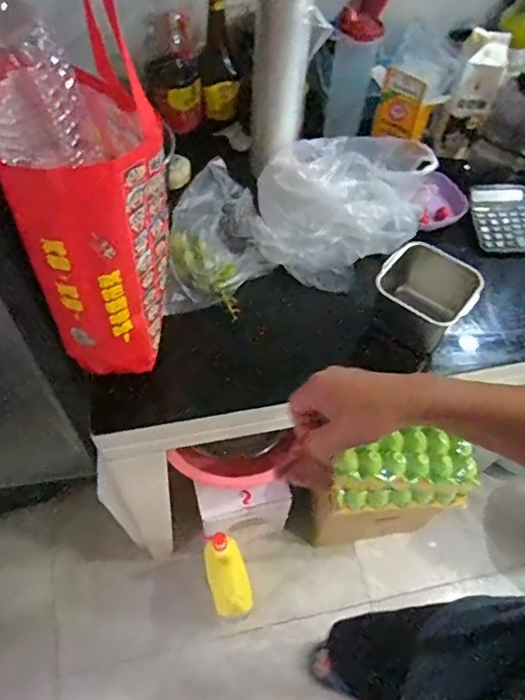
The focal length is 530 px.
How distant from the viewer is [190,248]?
901 millimetres

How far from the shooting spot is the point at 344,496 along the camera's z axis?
3.620 feet

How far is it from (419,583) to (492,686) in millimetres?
955

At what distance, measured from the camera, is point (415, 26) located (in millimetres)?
1001

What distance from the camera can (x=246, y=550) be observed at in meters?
1.39

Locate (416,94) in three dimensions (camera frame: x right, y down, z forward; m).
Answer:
(0.297, -0.491, 1.067)

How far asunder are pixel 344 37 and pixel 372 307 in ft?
1.75

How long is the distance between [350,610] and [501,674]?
886 millimetres

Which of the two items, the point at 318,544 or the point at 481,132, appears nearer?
the point at 481,132

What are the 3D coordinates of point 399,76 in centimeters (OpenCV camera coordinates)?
(26.2, -52.1, 105.8)

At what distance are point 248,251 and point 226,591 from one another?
0.72 metres

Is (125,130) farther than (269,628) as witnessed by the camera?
No

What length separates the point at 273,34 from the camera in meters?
0.91

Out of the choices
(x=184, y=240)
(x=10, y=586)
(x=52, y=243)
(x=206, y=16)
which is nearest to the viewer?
(x=52, y=243)

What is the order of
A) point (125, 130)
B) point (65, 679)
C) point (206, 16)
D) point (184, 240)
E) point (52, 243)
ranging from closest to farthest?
1. point (52, 243)
2. point (125, 130)
3. point (184, 240)
4. point (206, 16)
5. point (65, 679)

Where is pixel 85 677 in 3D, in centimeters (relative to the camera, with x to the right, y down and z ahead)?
(-44.7, 82.8, 130.0)

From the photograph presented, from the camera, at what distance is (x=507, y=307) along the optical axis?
0.98 m

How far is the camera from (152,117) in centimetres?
59.3

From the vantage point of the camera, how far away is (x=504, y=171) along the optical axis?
1.14m

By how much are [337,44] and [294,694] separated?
1446 millimetres

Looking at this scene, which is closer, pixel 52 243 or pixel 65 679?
pixel 52 243

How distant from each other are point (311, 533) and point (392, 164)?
980 millimetres

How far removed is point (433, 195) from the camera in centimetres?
105.7
